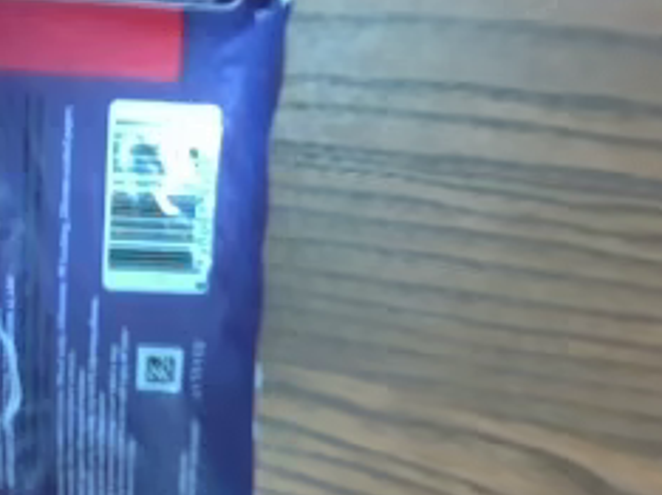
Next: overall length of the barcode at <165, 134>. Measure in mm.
~32 millimeters

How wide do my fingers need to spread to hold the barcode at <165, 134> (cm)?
~1.8 centimeters

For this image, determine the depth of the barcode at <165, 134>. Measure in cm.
~15.5 centimeters

